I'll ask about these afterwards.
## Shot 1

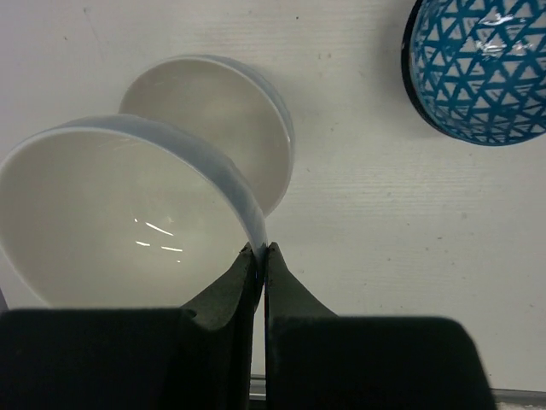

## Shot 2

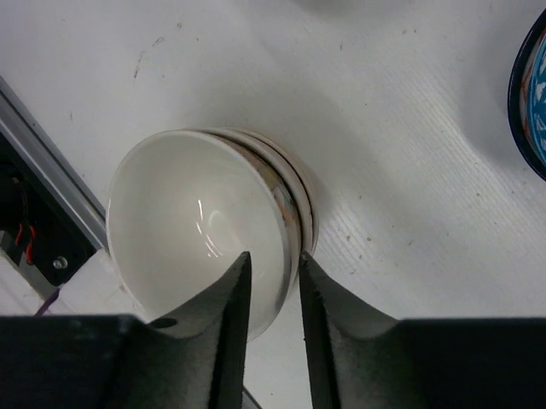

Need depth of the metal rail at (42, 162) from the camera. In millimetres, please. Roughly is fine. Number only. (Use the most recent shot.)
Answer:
319
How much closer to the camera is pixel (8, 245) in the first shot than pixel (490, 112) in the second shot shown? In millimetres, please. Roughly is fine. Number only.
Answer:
66
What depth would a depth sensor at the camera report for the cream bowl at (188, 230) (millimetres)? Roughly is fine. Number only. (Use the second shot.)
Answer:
239
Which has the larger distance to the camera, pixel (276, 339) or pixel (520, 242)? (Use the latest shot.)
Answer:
pixel (276, 339)
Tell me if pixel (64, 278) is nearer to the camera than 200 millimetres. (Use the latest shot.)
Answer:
Nope
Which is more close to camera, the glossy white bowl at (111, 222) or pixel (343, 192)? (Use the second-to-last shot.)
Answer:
glossy white bowl at (111, 222)
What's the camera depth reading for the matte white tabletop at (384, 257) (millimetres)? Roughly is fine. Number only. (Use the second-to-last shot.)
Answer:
324
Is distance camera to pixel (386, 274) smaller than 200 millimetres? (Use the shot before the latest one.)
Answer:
Nope
